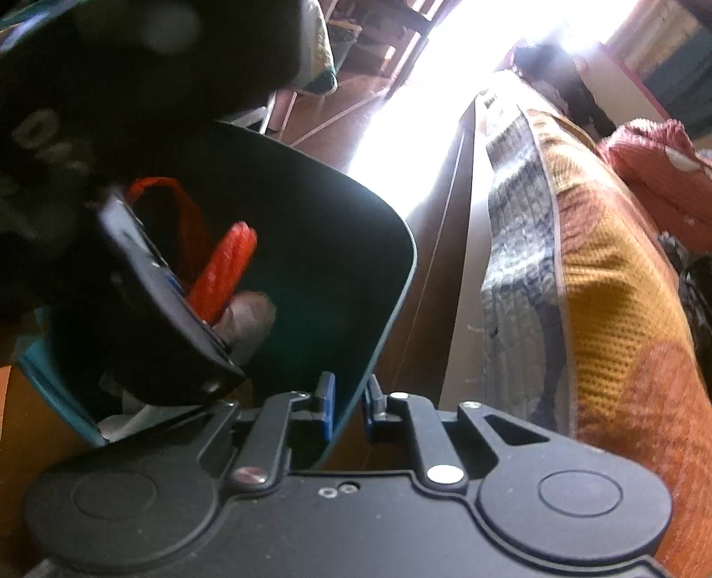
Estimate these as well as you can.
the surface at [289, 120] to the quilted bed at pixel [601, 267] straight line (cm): 84.6
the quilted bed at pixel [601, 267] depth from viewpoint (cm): 17.5
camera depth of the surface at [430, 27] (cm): 95.4
